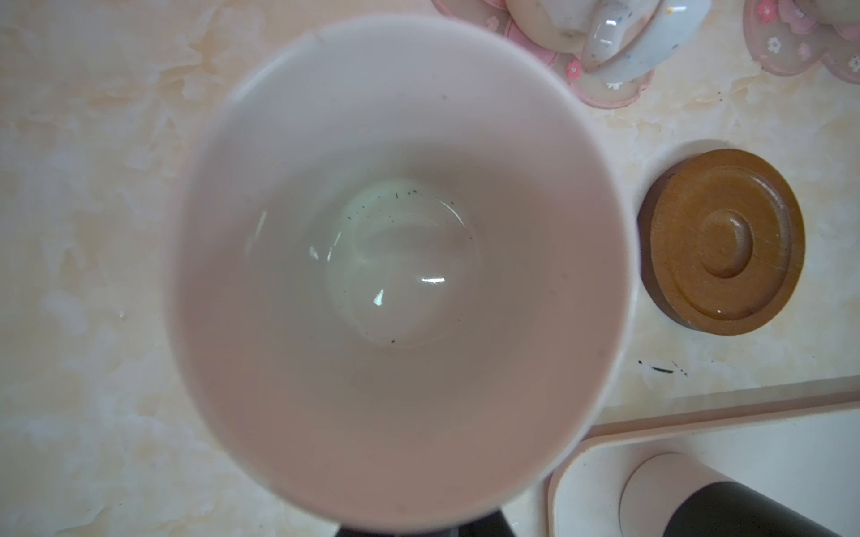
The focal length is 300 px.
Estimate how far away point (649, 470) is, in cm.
18.6
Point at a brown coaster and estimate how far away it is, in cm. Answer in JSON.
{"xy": [721, 220], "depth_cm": 19.2}
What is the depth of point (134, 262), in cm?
16.2
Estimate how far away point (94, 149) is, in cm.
16.0
